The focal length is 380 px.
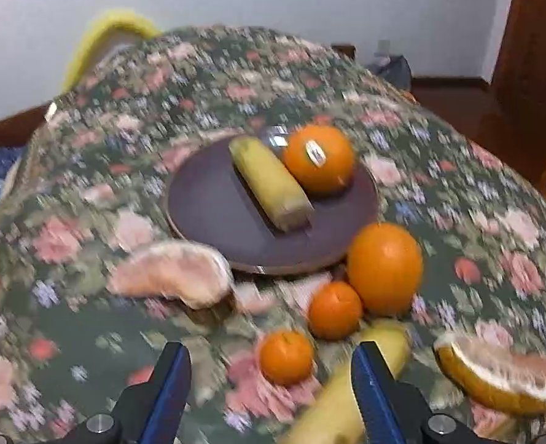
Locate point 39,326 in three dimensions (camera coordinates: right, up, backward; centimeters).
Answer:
(-17.5, -7.4, -23.5)

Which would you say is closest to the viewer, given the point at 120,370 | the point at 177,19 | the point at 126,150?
the point at 120,370

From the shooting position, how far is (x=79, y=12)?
1157 millimetres

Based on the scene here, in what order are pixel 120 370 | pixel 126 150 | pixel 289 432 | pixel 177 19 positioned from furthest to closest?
1. pixel 177 19
2. pixel 126 150
3. pixel 120 370
4. pixel 289 432

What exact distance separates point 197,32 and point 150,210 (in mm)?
516

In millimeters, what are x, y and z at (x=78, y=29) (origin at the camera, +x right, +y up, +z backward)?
(-751, 771, -1200)

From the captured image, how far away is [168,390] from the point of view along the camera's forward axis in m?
0.089

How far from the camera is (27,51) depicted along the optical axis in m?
1.154

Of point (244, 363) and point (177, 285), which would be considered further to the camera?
point (177, 285)

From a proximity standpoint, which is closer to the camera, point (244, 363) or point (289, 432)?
point (289, 432)

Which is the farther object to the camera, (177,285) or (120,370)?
(177,285)

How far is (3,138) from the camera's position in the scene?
31.32 inches

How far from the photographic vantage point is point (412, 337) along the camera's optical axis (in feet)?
0.804

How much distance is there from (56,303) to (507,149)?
203.1cm

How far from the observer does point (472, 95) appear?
2060 mm

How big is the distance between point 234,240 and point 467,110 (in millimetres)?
2101

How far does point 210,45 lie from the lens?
65.8 cm

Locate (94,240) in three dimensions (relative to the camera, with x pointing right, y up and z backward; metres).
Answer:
(-0.155, -0.013, -0.302)

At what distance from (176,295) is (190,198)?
0.368ft

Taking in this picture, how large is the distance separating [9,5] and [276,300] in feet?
5.016

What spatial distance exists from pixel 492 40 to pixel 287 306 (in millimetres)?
2451

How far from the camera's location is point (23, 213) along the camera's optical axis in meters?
0.325

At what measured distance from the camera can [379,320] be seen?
0.256 meters
